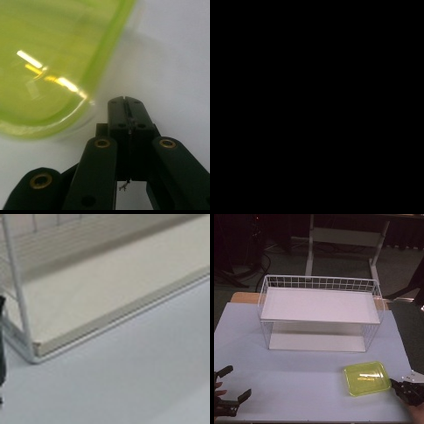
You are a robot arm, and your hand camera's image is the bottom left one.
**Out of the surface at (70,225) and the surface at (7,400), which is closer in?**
The closer one is the surface at (7,400).

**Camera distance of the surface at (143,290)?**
34.3 centimetres from the camera.

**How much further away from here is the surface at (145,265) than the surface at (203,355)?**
Depth difference is 7.6 centimetres.

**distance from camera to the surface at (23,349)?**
Somewhere near 30.8 centimetres.

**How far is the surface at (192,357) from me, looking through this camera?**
Its depth is about 29.5 centimetres.

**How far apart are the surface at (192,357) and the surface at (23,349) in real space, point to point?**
My estimate is 11.2 centimetres.

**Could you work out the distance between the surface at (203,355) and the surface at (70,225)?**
Around 22.0 centimetres.

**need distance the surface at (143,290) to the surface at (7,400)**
12.8 centimetres or so.

